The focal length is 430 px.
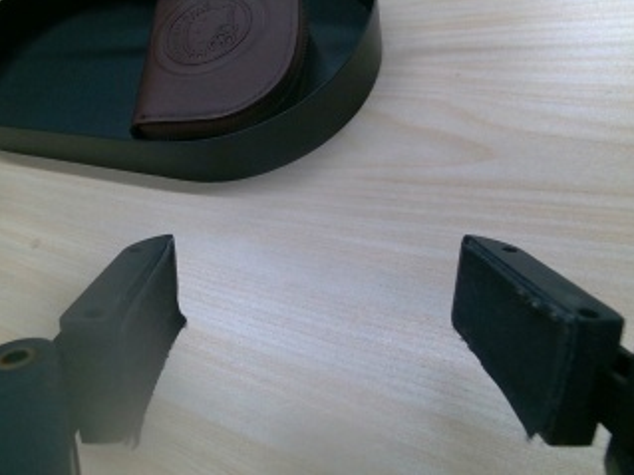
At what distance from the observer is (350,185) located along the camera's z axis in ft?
0.62

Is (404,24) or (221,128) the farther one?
(404,24)

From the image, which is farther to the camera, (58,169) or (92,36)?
(92,36)

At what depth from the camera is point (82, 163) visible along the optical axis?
0.23 m

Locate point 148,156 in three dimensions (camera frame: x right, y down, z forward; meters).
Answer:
(-0.081, -0.039, 0.199)

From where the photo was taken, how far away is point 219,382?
0.520 ft

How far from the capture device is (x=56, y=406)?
5.2 centimetres

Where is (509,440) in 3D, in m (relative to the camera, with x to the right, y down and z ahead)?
(0.057, 0.060, 0.133)

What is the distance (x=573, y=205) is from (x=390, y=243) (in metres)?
0.07

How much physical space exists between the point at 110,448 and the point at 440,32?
238mm

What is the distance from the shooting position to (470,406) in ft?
0.46

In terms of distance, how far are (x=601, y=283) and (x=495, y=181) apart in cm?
5.1

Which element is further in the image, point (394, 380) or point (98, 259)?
point (98, 259)

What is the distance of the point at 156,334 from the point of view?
0.09 meters

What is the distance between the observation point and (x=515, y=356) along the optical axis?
0.08 meters

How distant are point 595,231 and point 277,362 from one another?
4.76 inches

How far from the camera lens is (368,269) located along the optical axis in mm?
169
